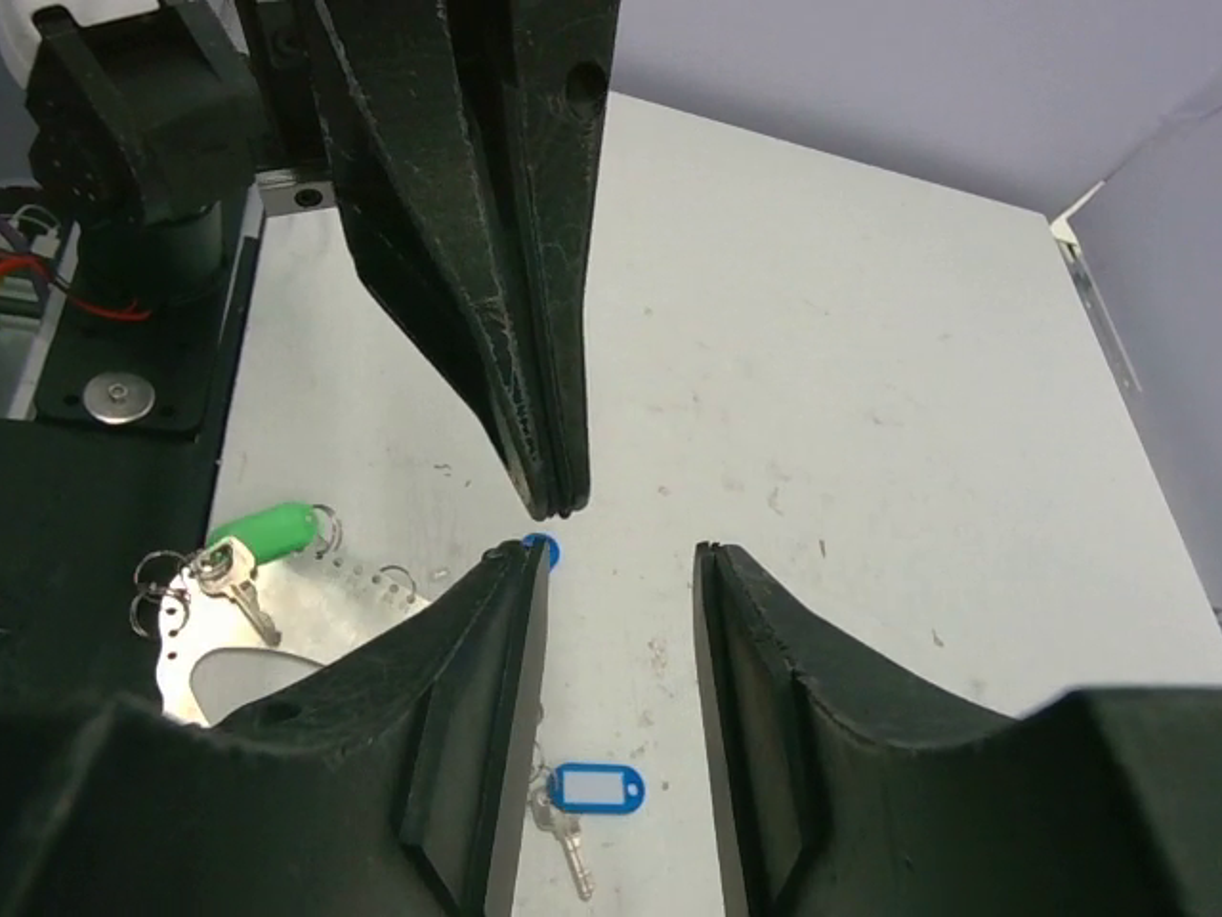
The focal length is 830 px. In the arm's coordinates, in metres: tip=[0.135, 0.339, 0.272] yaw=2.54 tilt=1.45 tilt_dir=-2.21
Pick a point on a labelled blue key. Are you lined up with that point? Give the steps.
Labelled blue key: at (592, 788)
Going straight down, the gripper lands at: (403, 811)
Gap right in the image ≈ 0.086 m
Gap up in the image ≈ 0.016 m
Image right, in the arm's axes = (cos(yaw), sin(yaw)) = (cos(2.54), sin(2.54)) = (-0.824, 0.566)
Image up, in the arm's axes = (-sin(yaw), cos(yaw)) = (-0.566, -0.824)
Move = gap right · image right + gap up · image up = 0.086 · (-0.824, 0.566) + 0.016 · (-0.566, -0.824) = (-0.080, 0.035) m
New position = tip + move = (0.135, 0.339) + (-0.080, 0.035) = (0.055, 0.374) m
Distance to move = √((-0.080)² + 0.035²) = 0.087 m
Lined up (within 0.02 m)? 0.087 ≥ 0.02, so no
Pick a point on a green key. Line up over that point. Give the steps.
Green key: at (279, 530)
Going straight down, the gripper lands at: (403, 811)
Gap right in the image ≈ -0.076 m
Gap up in the image ≈ 0.114 m
Image right, in the arm's axes = (cos(yaw), sin(yaw)) = (cos(2.54), sin(2.54)) = (-0.824, 0.566)
Image up, in the arm's axes = (-sin(yaw), cos(yaw)) = (-0.566, -0.824)
Move = gap right · image right + gap up · image up = -0.076 · (-0.824, 0.566) + 0.114 · (-0.566, -0.824) = (-0.002, -0.137) m
New position = tip + move = (0.135, 0.339) + (-0.002, -0.137) = (0.133, 0.202) m
Distance to move = √((-0.002)² + (-0.137)²) = 0.137 m
Lined up before moving (within 0.02 m)? 0.137 ≥ 0.02, so no
